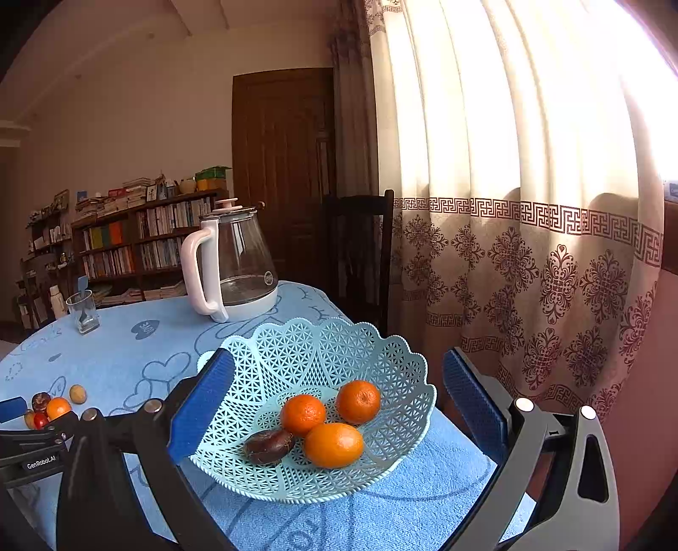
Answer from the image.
How long would a straight line from point x=216, y=92 to point x=501, y=265 be, in m? Reply in plain English. Estimated: 2.279 m.
Where along the depth axis is point x=353, y=328, counting from the camera, in m? Reply in plain English. Depth: 0.283 m.
Which is the more faraway one, point x=501, y=265 or point x=296, y=68? Reply in plain English. Point x=296, y=68.
How far back from the lens is point x=216, y=92, in m? Reply in plain English. Roughly 1.570 m.
Point x=156, y=180 or point x=250, y=466, farther from camera? Reply in plain English. Point x=156, y=180 is deeper.
How distant is point x=156, y=180 from point x=353, y=328, in m? Reply in plain English. Somewhere around 2.059 m.
